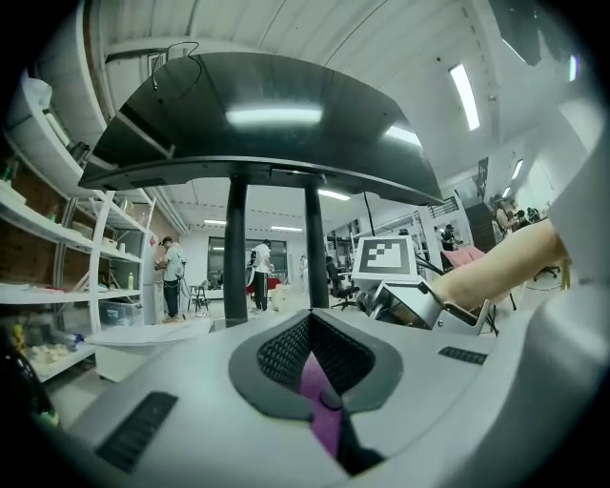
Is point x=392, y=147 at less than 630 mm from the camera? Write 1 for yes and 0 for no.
1

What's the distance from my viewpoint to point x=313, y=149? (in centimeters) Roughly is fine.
I'd say 29 cm.

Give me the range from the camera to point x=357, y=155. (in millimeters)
Roughly 332 mm.

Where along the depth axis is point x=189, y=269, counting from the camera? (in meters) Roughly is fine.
It's 4.16 m away.

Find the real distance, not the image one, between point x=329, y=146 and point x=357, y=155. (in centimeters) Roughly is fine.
Close to 8 cm.

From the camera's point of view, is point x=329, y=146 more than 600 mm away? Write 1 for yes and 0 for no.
0

